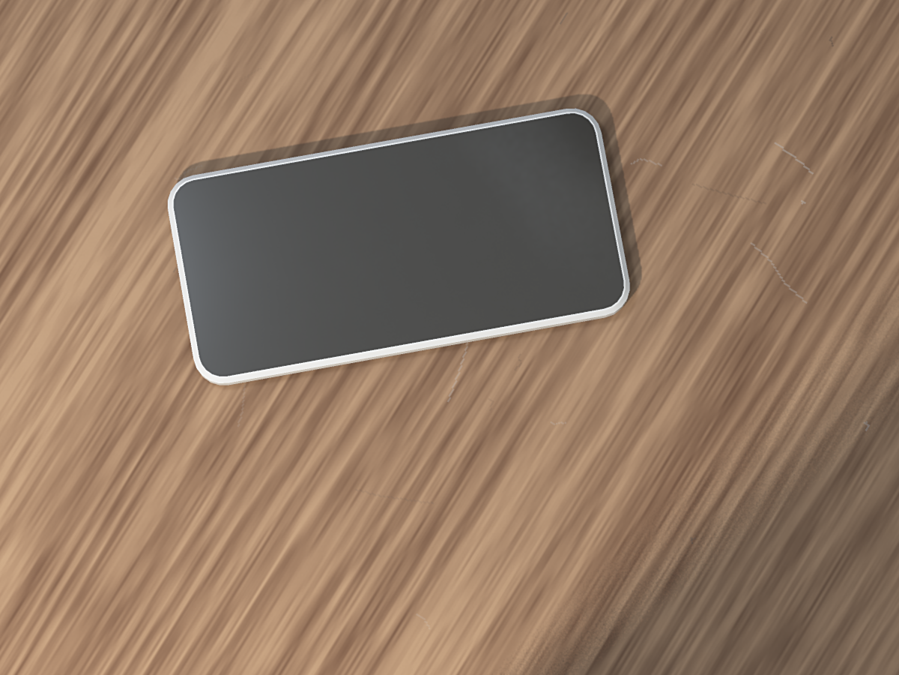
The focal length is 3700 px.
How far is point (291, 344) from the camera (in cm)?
123.3
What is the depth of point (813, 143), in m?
1.250
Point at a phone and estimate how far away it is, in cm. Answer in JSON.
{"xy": [398, 247], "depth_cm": 123.7}
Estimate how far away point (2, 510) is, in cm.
123.3
